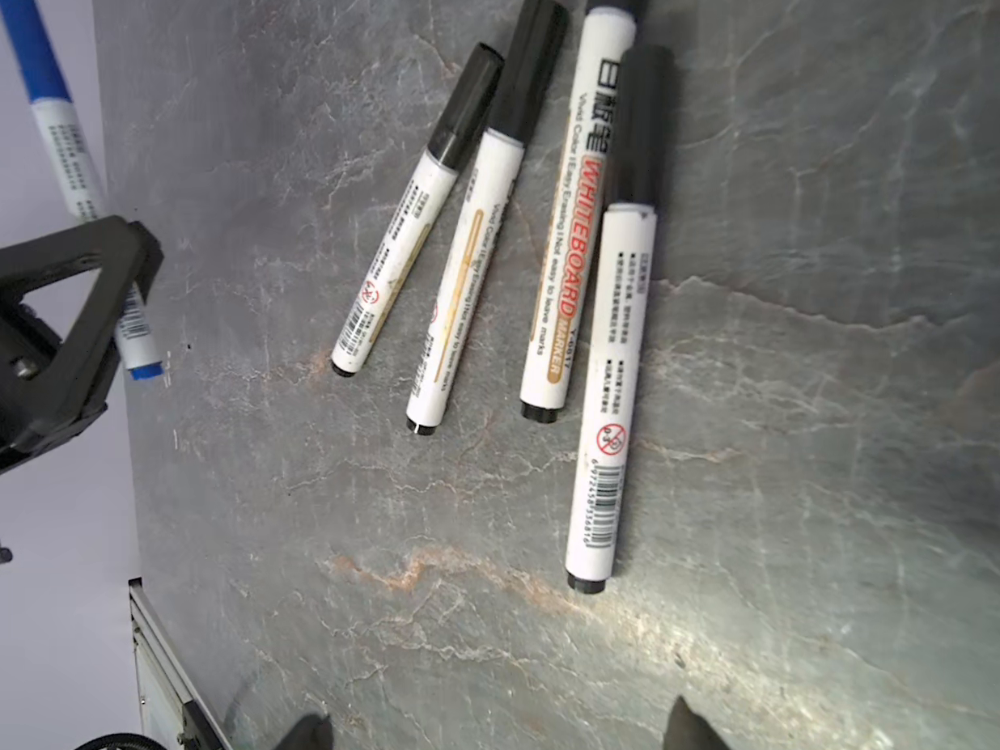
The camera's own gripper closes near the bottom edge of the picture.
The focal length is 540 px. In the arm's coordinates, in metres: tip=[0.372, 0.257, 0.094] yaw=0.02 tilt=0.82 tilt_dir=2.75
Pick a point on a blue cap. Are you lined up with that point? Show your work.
Blue cap: at (18, 4)
Spot straight below the gripper: (696, 588)
Offset right in the picture ≈ -0.222 m
Offset up in the picture ≈ 0.176 m
Picture right, in the arm's axes = (cos(yaw), sin(yaw)) = (cos(0.02), sin(0.02)) = (1.000, 0.020)
Picture up, in the arm's axes = (-sin(yaw), cos(yaw)) = (-0.020, 1.000)
Move = offset right × picture right + offset up × picture up = -0.222 × (1.000, 0.020) + 0.176 × (-0.020, 1.000) = (-0.226, 0.172) m
Goal = tip + move = (0.372, 0.257) + (-0.226, 0.172) = (0.146, 0.429) m
Distance to move = √((-0.226)² + 0.172²) = 0.284 m
Lined up (within 0.02 m)? 0.284 ≥ 0.02, so no
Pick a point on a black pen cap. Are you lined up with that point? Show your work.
Black pen cap: at (644, 109)
Spot straight below the gripper: (696, 588)
Offset right in the picture ≈ -0.015 m
Offset up in the picture ≈ 0.116 m
Picture right, in the arm's axes = (cos(yaw), sin(yaw)) = (cos(0.02), sin(0.02)) = (1.000, 0.020)
Picture up, in the arm's axes = (-sin(yaw), cos(yaw)) = (-0.020, 1.000)
Move = offset right × picture right + offset up × picture up = -0.015 × (1.000, 0.020) + 0.116 × (-0.020, 1.000) = (-0.017, 0.116) m
Goal = tip + move = (0.372, 0.257) + (-0.017, 0.116) = (0.355, 0.373) m
Distance to move = √((-0.017)² + 0.116²) = 0.117 m
Lined up (within 0.02 m)? 0.117 ≥ 0.02, so no
